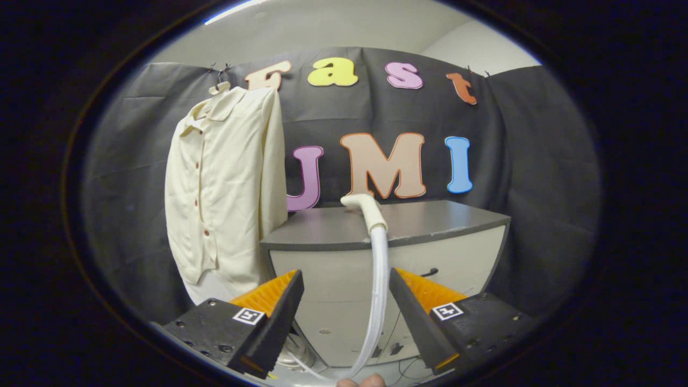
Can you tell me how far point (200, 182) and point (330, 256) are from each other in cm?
34.9

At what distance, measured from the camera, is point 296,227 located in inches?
13.76

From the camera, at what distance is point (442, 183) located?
0.689 m

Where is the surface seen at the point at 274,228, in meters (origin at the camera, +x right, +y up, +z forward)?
(-0.155, -0.067, 0.345)

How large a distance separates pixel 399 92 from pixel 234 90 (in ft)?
2.120

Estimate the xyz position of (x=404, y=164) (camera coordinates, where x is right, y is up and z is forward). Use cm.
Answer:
(22.2, 16.6, 66.3)

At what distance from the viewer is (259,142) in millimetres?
308

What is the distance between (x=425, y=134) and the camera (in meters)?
0.643

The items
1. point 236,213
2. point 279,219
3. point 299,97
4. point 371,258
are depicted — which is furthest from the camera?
point 299,97

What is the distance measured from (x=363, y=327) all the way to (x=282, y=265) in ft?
0.840

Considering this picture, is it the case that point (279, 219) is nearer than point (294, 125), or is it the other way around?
point (279, 219)

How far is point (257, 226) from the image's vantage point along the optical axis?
1.006 ft

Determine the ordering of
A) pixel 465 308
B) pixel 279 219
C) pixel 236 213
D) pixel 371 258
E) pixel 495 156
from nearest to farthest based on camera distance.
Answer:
1. pixel 465 308
2. pixel 371 258
3. pixel 236 213
4. pixel 279 219
5. pixel 495 156

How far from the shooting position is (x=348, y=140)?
635 mm

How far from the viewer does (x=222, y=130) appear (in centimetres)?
29.1

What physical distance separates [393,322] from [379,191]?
0.527 metres

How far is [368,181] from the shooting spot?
0.670 metres

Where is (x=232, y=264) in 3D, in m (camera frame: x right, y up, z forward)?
(-0.246, -0.156, 0.290)

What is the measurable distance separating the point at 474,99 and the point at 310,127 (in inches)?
35.37

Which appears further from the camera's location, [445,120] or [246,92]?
[445,120]

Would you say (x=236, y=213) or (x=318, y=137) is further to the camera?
(x=318, y=137)

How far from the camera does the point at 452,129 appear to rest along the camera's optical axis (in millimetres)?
641

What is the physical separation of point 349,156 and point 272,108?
1.227 feet
